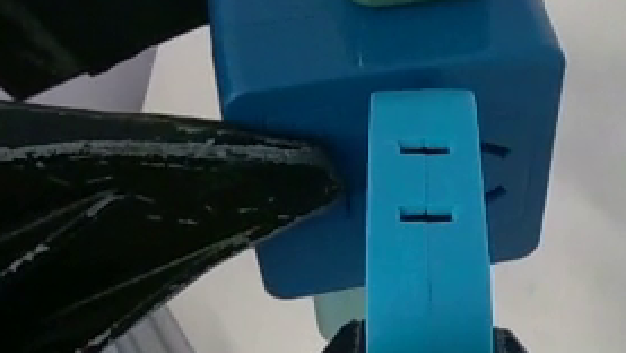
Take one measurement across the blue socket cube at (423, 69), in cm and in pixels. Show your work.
Actual span ≈ 5.6 cm
Opposite edges: (223, 105), (559, 46)
Span in pixels = √((559 - 223)² + (105 - 46)²) = 341 px
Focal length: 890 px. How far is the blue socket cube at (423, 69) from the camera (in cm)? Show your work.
Depth = focal length · actual span / span in pixels = 890 · 5.6 / 341 = 14.6 cm
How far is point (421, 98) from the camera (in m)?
0.141
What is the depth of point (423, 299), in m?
0.118
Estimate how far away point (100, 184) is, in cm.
13.6
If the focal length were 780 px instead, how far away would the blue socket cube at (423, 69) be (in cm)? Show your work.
Depth = focal length · actual span / span in pixels = 780 · 5.6 / 341 = 12.8 cm
